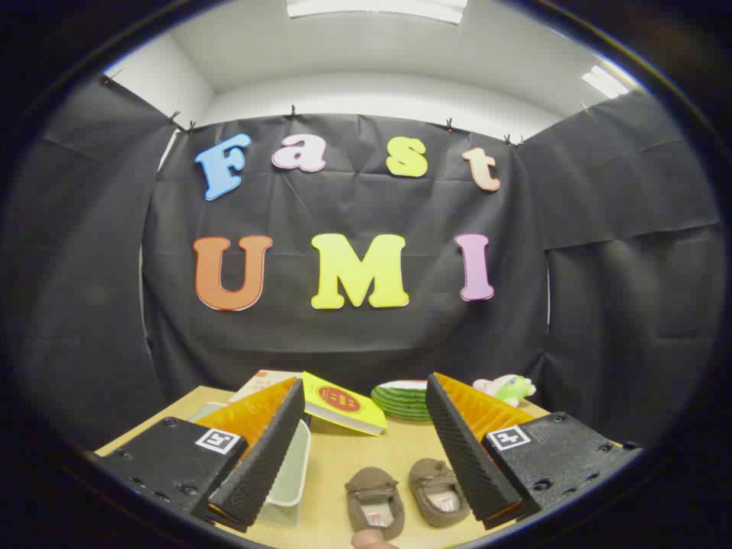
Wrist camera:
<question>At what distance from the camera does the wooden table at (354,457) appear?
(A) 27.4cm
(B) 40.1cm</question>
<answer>(B)</answer>
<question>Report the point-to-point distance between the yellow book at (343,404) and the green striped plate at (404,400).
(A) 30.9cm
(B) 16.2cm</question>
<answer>(B)</answer>
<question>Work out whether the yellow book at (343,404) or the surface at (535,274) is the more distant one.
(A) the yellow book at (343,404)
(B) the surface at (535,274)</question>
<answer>(B)</answer>
